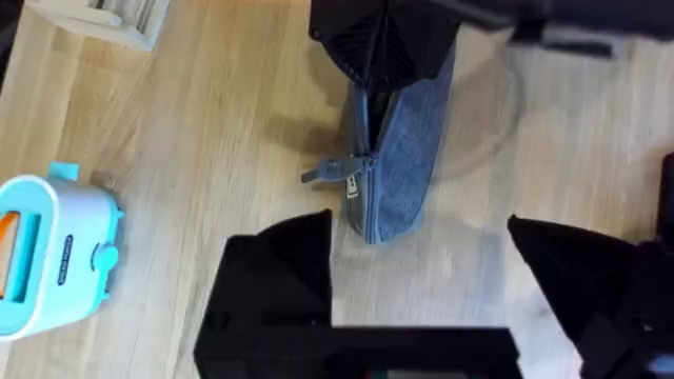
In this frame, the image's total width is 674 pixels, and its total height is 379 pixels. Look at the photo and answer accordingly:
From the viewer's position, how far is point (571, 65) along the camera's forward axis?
1.231 feet

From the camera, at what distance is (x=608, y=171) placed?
0.36m

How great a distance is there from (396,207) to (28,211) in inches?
12.09

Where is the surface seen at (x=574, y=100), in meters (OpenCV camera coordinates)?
(0.233, -0.090, 0.371)

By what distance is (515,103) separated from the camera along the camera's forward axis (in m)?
0.38

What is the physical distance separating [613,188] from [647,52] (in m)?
0.14

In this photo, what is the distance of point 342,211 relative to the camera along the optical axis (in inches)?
15.06

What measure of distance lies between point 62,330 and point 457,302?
0.41 meters

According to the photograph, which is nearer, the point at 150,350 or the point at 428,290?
the point at 428,290

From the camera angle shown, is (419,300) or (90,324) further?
(90,324)

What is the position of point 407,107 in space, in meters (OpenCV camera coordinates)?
(0.057, -0.066, 0.297)

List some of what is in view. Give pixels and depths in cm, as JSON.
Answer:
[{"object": "bag", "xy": [405, 158], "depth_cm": 31.3}, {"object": "small blue toaster toy", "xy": [53, 253], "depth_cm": 31.5}]

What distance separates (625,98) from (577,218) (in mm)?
125

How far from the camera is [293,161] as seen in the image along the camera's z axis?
15.51 inches

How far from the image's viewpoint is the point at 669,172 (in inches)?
13.73

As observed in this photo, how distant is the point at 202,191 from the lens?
0.40 m

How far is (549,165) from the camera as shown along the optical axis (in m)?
0.37

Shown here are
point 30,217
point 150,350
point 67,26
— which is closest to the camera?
point 30,217
